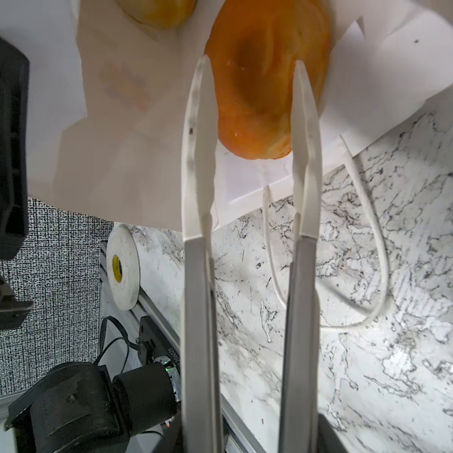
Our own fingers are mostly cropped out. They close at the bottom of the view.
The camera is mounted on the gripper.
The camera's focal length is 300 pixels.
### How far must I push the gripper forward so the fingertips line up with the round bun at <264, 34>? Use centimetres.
11.2 cm

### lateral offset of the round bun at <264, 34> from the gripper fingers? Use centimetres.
0.8 cm to the right

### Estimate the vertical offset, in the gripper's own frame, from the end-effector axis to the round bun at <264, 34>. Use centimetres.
11.2 cm up

